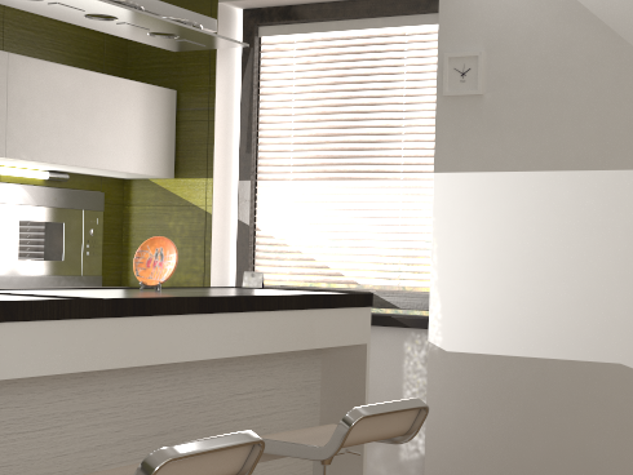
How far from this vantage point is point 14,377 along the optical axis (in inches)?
115

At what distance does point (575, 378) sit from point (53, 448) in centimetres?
214

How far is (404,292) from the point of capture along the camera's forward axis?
17.2ft

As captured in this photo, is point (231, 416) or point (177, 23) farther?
point (231, 416)

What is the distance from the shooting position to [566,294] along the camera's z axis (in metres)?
4.54

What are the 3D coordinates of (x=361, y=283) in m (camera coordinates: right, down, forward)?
(0.21, 0.22, 5.40)

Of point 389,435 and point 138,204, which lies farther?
point 138,204

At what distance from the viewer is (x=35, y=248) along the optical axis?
17.8ft

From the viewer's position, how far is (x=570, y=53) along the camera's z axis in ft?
15.0

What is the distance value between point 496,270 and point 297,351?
36.7 inches

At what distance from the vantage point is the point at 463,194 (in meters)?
4.80

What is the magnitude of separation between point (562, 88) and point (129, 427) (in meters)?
2.20

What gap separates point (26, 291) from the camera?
3.72 m

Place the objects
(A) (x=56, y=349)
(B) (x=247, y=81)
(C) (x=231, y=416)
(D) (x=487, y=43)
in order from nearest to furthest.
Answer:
(A) (x=56, y=349)
(C) (x=231, y=416)
(D) (x=487, y=43)
(B) (x=247, y=81)

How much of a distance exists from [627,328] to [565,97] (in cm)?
96

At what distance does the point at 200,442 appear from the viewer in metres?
2.53

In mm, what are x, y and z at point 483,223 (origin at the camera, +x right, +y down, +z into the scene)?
(698, -57, 4746)

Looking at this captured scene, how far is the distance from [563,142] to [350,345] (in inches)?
46.7

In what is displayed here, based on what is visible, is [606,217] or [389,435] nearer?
[389,435]

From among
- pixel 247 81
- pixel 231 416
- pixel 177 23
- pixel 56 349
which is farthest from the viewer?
pixel 247 81

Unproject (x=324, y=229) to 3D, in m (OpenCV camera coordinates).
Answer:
(0.04, -0.04, 5.53)

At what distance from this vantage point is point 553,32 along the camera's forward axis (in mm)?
4609

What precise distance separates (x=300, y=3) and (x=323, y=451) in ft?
9.74
